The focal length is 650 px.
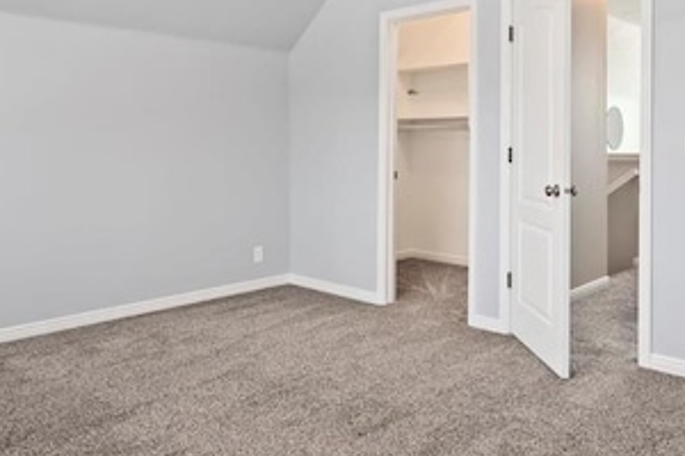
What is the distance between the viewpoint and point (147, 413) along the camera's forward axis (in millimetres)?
2957

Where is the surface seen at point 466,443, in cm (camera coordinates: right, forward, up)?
(48, 264, -81)

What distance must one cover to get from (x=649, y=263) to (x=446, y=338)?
1.23 metres

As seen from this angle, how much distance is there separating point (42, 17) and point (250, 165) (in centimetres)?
183

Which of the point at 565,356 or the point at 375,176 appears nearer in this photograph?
the point at 565,356

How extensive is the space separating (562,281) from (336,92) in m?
2.38

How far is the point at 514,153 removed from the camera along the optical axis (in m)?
3.86

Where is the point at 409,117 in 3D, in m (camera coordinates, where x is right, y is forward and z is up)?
(0.65, 6.09, 1.08)

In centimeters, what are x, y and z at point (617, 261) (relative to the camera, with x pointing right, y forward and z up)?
(238, 565, -26)

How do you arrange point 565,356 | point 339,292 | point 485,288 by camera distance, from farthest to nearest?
point 339,292
point 485,288
point 565,356

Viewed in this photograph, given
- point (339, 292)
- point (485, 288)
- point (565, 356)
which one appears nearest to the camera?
point (565, 356)

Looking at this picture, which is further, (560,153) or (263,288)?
(263,288)

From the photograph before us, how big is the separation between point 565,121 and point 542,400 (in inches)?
52.5

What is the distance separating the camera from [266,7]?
4.61 m

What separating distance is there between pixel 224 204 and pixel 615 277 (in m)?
3.24

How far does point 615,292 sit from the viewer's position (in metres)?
4.94

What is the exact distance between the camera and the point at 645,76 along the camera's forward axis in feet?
10.5

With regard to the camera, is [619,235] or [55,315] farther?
[619,235]

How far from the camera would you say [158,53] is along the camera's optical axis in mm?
4455

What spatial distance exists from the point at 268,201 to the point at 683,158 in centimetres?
309

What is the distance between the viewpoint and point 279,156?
5.27 meters

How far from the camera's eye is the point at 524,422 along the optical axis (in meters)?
2.80

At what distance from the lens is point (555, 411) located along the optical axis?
114 inches
